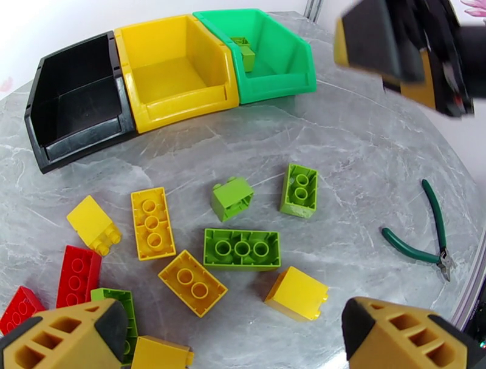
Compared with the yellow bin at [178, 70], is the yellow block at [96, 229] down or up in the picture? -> down
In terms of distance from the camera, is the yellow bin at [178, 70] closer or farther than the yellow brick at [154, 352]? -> farther
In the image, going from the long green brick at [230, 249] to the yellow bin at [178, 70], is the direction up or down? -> up
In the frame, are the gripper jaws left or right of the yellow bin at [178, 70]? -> right
